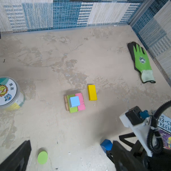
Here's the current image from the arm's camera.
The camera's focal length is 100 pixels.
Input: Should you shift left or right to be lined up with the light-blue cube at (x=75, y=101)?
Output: Right.
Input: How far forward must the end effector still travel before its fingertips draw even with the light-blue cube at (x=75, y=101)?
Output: Approximately 20.2 centimeters.
